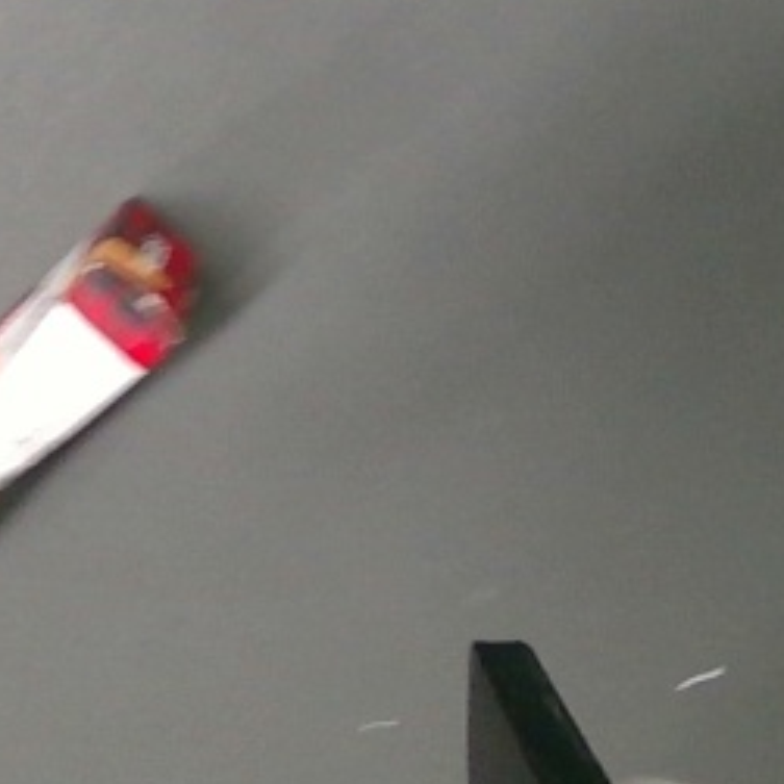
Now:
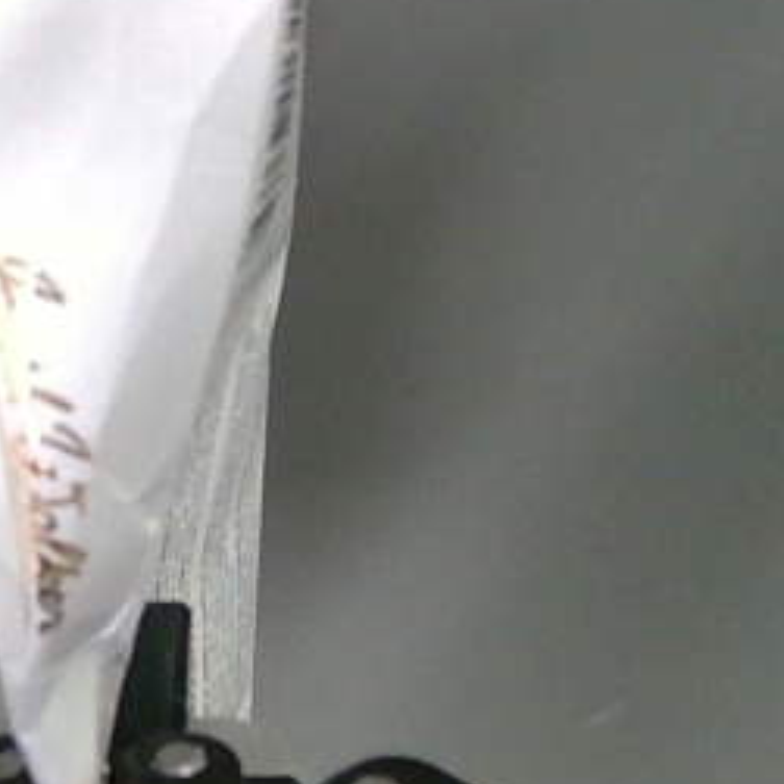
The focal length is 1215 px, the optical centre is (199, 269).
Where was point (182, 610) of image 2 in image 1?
on the gripper
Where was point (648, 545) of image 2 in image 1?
[530, 464]
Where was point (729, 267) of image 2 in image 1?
[624, 250]
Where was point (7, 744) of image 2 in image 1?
on the gripper
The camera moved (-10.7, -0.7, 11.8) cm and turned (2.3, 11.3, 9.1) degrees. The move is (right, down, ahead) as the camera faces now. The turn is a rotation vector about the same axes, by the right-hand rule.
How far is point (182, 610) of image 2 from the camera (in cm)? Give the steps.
Same point in image 1: it moves with the camera, so can't triangulate
Depth ≈ 15.4 cm
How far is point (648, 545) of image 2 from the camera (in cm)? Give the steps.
Same point in image 1: (530, 464)
Lens distortion: small
Without the rotation = (530, 464) rotated by (-2.3, -11.3, -9.1) degrees = (314, 472)
Shift in x = 314 − 648 = -334 px
Pixels from centre = 314 − 199 = 115 px
Depth = (focal length × move right − pixels from centre × move ahead) ÷ shift = (1215 × (-10.7) − 115 × 11.8) ÷ (-334) = (-13000.5 − 1357) ÷ (-334) = -14357.5 ÷ (-334) = 43.0 cm
